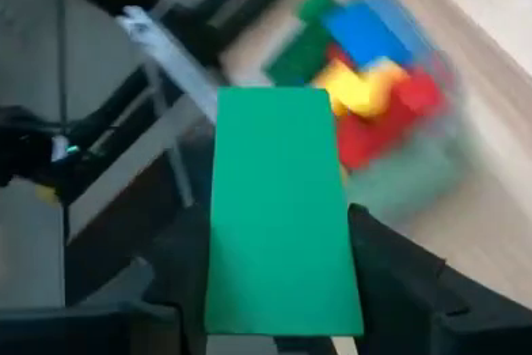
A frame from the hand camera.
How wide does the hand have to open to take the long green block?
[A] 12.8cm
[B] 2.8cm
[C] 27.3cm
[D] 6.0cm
B
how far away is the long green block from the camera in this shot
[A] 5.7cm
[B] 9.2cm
B
